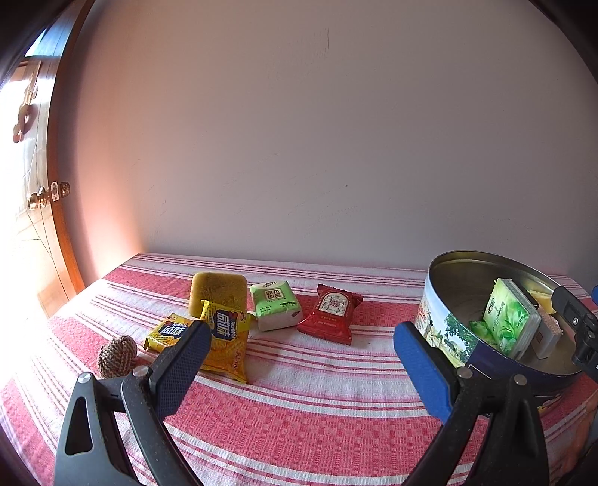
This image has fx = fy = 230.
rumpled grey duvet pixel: no rumpled grey duvet in view
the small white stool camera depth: not visible
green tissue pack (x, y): [276, 305]
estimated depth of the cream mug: no cream mug in view
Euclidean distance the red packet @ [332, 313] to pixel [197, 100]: 418 millimetres
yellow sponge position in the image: [219, 290]
